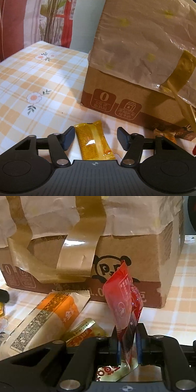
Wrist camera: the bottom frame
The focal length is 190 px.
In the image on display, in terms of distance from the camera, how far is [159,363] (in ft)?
0.297

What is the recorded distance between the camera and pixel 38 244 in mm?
231

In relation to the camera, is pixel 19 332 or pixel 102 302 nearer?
pixel 19 332

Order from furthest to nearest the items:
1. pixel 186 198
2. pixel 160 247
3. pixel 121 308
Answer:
1. pixel 186 198
2. pixel 160 247
3. pixel 121 308

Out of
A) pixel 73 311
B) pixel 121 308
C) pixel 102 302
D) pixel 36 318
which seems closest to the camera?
pixel 121 308

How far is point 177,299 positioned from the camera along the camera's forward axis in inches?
8.31

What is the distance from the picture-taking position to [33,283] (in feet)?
0.953

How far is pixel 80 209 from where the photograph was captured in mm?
173

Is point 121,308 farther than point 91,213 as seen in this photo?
No

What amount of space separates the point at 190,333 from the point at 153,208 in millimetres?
117

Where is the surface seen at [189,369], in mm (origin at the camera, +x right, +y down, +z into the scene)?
(32, 28, 62)

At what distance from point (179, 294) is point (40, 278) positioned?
0.510ft

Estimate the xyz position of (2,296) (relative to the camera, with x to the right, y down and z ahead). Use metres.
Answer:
(-0.133, 0.005, 0.250)

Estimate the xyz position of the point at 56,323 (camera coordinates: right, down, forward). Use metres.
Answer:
(-0.043, 0.031, 0.199)

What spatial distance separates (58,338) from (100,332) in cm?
4.4

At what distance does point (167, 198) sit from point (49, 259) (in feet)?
0.503

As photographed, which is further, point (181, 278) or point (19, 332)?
point (181, 278)

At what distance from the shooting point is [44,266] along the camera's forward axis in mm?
178

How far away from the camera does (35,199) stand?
0.192 metres

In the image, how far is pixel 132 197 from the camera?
146mm

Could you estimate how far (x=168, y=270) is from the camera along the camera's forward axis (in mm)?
211

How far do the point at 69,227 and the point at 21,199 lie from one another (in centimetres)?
7.7

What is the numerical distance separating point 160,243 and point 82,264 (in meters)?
0.071
